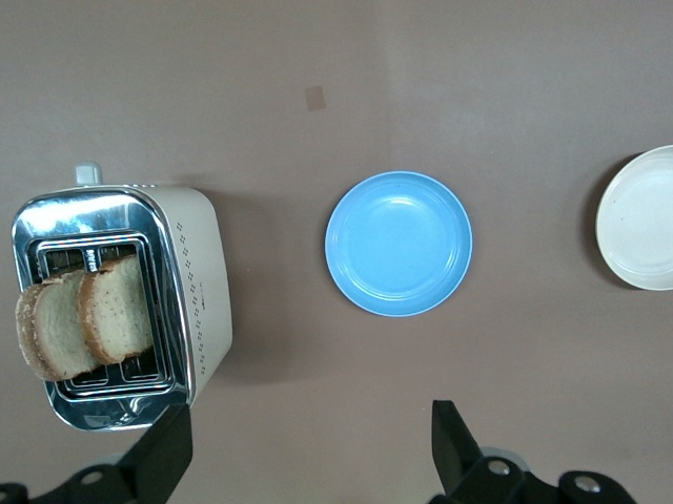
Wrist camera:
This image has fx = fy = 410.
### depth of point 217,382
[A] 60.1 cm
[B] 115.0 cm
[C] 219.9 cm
[A]

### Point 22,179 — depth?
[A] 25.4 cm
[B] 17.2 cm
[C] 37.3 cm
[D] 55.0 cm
[D]

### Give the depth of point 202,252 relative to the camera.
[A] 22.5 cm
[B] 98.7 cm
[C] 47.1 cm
[C]

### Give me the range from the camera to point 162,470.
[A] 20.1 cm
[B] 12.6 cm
[B]

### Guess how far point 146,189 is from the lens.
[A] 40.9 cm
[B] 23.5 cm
[A]

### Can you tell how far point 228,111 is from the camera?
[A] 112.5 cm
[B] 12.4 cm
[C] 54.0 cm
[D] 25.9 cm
[C]

